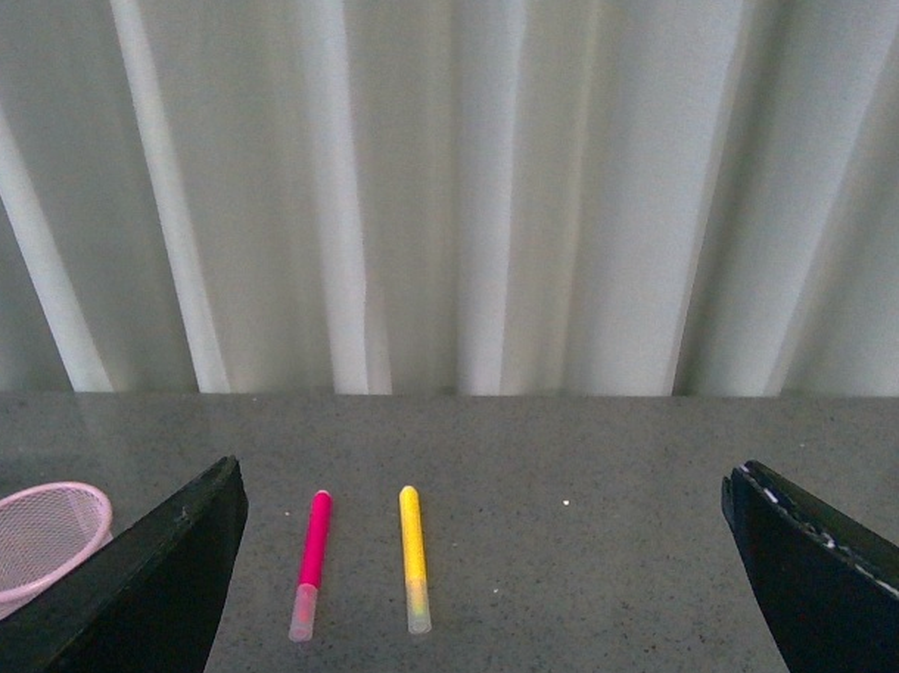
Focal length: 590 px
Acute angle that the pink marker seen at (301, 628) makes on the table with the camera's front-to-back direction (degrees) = 4
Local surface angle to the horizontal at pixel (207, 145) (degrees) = 87
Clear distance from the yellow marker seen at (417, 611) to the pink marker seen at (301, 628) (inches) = 2.3
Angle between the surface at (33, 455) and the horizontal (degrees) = 0
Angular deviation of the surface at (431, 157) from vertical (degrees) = 4
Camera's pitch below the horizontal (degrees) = 27
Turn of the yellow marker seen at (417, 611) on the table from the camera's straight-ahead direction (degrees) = 7
